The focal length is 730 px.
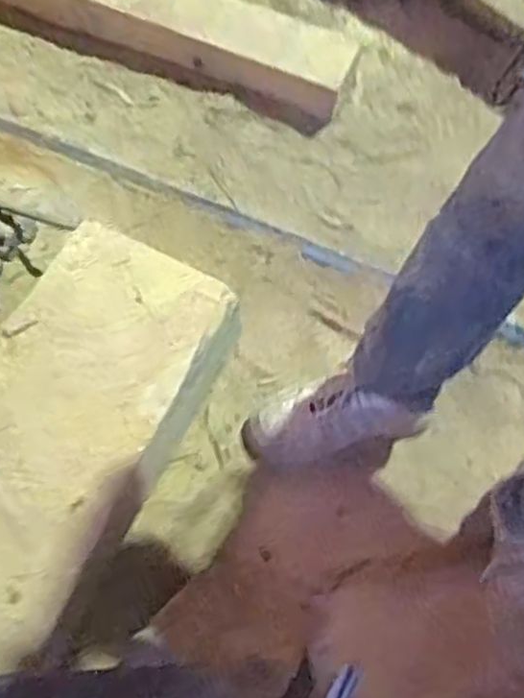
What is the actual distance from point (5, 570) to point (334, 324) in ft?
2.004

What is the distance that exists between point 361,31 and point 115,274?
30.97 inches

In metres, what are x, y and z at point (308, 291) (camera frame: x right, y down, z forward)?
(0.071, -0.085, 1.156)

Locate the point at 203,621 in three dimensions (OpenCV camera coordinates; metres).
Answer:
(-0.072, 0.339, 0.869)

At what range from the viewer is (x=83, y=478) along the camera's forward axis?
80.1 centimetres

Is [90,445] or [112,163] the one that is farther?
[112,163]

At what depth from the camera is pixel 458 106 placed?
1.360 metres

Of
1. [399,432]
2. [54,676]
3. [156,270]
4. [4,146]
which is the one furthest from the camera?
[4,146]

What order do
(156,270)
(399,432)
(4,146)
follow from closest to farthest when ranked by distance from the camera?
(156,270) → (399,432) → (4,146)

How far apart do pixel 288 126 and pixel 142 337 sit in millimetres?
595

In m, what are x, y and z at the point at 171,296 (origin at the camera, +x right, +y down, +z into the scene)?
(-0.116, -0.065, 0.942)

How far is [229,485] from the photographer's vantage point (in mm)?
993

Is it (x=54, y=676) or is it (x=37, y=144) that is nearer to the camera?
(x=54, y=676)

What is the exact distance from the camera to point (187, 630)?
85.4cm

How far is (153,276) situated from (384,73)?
70.2 cm

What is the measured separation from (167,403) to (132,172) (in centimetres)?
51.5

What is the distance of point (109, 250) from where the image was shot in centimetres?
95.8

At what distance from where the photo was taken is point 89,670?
78.7cm

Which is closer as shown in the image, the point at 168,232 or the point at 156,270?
the point at 156,270

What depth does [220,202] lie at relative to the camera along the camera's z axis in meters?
1.222

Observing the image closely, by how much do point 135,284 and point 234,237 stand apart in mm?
281

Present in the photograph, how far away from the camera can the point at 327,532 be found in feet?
3.203

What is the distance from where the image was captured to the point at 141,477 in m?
0.851
